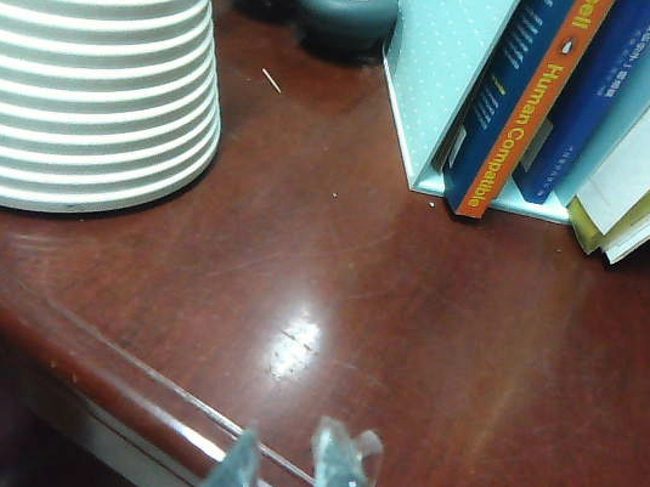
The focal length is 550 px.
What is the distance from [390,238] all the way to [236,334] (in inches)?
4.63

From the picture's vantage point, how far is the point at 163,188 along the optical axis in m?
0.284

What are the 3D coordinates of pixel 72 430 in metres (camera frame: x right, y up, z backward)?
(-0.106, -0.079, -0.238)

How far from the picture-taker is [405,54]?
42.6cm

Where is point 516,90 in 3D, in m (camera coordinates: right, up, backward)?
(0.104, 0.083, -0.297)

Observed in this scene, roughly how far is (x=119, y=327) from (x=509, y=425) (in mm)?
182

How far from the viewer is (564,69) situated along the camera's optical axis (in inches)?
11.17

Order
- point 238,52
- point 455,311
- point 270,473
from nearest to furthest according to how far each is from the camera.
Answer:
point 270,473
point 455,311
point 238,52

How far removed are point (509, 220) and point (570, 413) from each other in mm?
142

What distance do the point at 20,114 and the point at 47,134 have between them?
13 mm

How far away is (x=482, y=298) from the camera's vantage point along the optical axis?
12.36 inches

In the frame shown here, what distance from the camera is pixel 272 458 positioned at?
0.708 feet

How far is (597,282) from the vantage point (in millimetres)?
354

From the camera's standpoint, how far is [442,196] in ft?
1.205

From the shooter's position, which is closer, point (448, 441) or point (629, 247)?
point (448, 441)

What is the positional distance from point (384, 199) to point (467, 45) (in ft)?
0.342

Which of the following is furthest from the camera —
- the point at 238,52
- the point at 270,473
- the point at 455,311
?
the point at 238,52

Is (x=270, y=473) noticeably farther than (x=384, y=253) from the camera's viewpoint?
No

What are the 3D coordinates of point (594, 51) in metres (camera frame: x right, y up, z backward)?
(0.156, 0.111, -0.316)

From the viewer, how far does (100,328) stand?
0.234 metres

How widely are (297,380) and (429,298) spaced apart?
0.095 metres

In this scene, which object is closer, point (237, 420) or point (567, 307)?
point (237, 420)

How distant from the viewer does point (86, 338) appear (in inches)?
9.00
